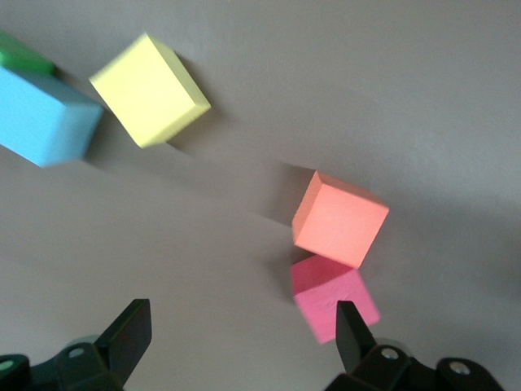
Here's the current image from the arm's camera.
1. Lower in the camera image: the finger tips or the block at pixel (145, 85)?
the finger tips
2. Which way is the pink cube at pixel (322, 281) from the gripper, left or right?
right
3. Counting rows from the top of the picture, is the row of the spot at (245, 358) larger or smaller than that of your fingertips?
larger
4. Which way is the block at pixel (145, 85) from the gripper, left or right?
left
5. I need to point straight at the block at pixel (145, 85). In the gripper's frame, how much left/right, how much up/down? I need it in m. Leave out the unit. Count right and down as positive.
-0.082, -0.143
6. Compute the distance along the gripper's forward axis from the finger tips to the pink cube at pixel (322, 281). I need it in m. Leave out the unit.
0.124
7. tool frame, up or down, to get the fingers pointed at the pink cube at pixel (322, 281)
down
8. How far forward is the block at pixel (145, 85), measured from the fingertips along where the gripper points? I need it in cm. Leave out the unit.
9.4
